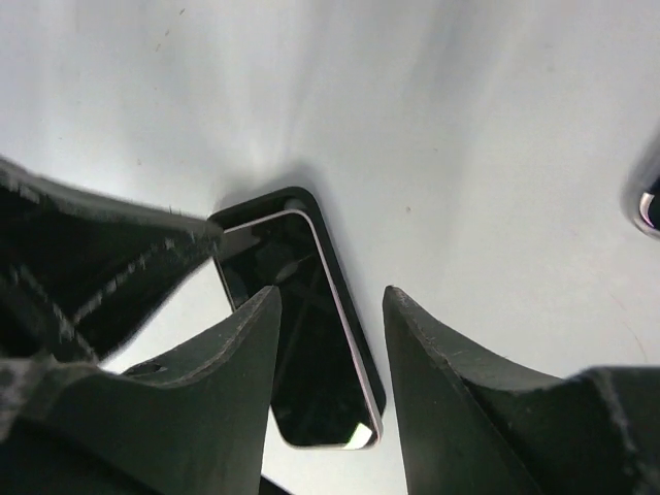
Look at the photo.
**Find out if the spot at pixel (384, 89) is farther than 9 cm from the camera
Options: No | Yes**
Yes

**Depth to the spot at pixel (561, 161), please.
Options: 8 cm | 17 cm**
17 cm

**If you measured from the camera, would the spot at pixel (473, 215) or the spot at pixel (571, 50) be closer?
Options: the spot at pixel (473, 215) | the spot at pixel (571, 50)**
the spot at pixel (571, 50)

